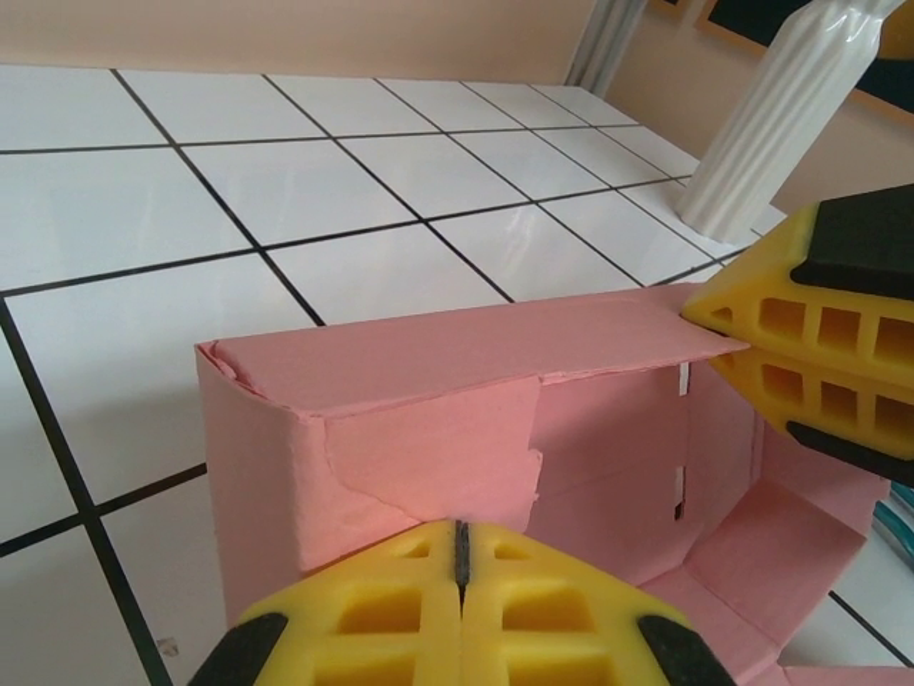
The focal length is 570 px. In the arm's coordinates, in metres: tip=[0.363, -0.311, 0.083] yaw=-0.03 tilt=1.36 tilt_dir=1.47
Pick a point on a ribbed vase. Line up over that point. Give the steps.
Ribbed vase: pixel (779, 120)
Spot straight below the gripper: (462, 552)
Error right in the image ≈ 0.215 m
Error up in the image ≈ 0.334 m
Image right, in the arm's axes = (cos(yaw), sin(yaw)) = (cos(-0.03), sin(-0.03)) = (1.000, -0.030)
Image up, in the arm's axes = (-sin(yaw), cos(yaw)) = (0.030, 1.000)
Move = error right · image right + error up · image up = 0.215 · (1.000, -0.030) + 0.334 · (0.030, 1.000) = (0.225, 0.328) m
Goal = tip + move = (0.363, -0.311) + (0.225, 0.328) = (0.588, 0.017) m
Length of the move = √(0.225² + 0.328²) = 0.398 m
Lined up already (within 0.02 m)? 0.398 ≥ 0.02, so no
